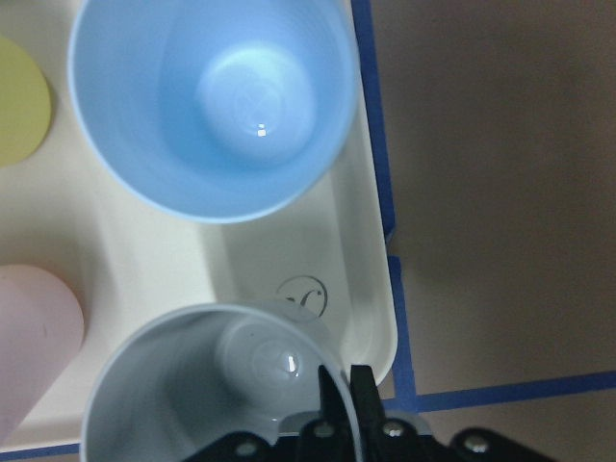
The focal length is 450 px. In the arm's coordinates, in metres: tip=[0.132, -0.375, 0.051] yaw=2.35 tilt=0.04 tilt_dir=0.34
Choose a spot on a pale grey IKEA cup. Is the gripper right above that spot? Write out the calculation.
Pale grey IKEA cup: pixel (182, 384)
Spot straight below the gripper: (339, 332)
Error right in the image ≈ -0.064 m
Error up in the image ≈ -0.005 m
Image right, in the arm's axes = (cos(yaw), sin(yaw)) = (cos(2.35), sin(2.35)) = (-0.703, 0.711)
Image up, in the arm's axes = (-sin(yaw), cos(yaw)) = (-0.711, -0.703)
Move = error right × image right + error up × image up = -0.064 × (-0.703, 0.711) + (-0.005) × (-0.711, -0.703) = (0.049, -0.042) m
Target = tip + move = (0.132, -0.375) + (0.049, -0.042) = (0.181, -0.417) m
Length of the move = √(0.049² + (-0.042)²) = 0.065 m
Lined up (within 0.02 m)? 0.065 ≥ 0.02, so no
